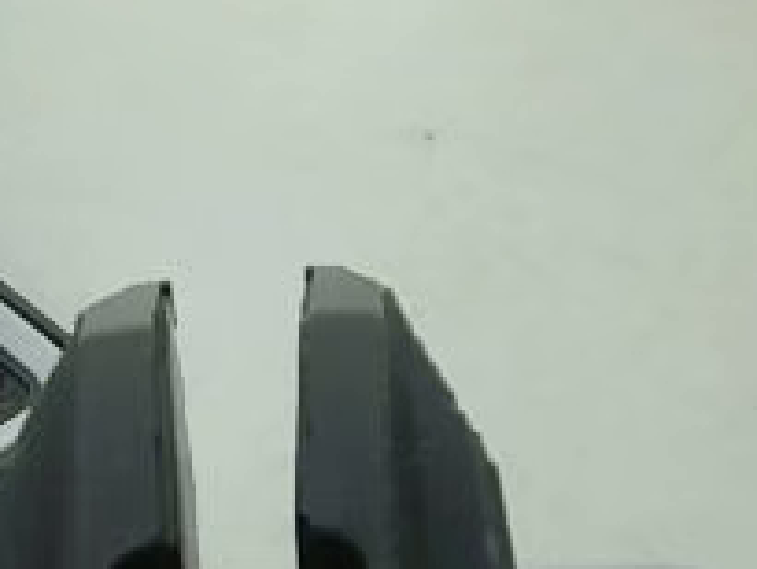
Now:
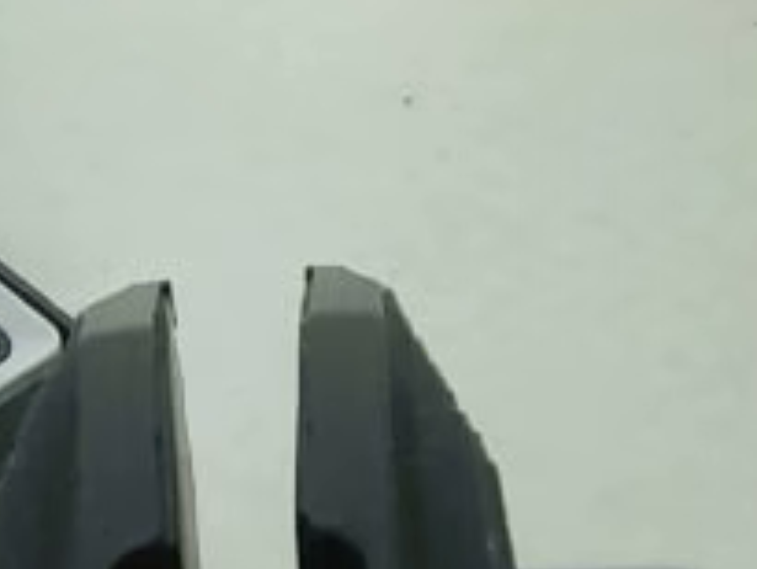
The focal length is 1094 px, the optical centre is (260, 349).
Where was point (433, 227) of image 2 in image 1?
[457, 264]
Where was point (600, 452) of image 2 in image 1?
[628, 494]
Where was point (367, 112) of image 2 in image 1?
[389, 148]
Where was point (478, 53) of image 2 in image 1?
[499, 88]
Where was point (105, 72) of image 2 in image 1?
[128, 108]
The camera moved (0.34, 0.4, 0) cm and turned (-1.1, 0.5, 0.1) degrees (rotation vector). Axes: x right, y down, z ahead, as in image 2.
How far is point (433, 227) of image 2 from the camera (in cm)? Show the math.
Match in image 1: (457, 264)
Lens distortion: small
Corrected for the turn = (457, 264) rotated by (1.1, -0.5, -0.1) degrees = (447, 243)
Shift in y = 243 - 227 = 16 px
Pixels from centre = 243 - 349 = -106 px
Depth = (focal length · move down - pixels from centre · move ahead) / shift = (1094 · 0.4 - (-106) · 0) / 16 = (437.6 - 0) / 16 = 437.6 / 16 = 27.4 cm
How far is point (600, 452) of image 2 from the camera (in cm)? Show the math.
Match in image 1: (628, 494)
Lens distortion: small
Corrected for the turn = (628, 494) rotated by (1.1, -0.5, -0.1) degrees = (617, 472)
Shift in y = 472 - 452 = 20 px
Pixels from centre = 472 - 349 = 123 px
Depth = (focal length · move down - pixels from centre · move ahead) / shift = (1094 · 0.4 - 123 · 0) / 20 = (437.6 - 0) / 20 = 437.6 / 20 = 21.9 cm
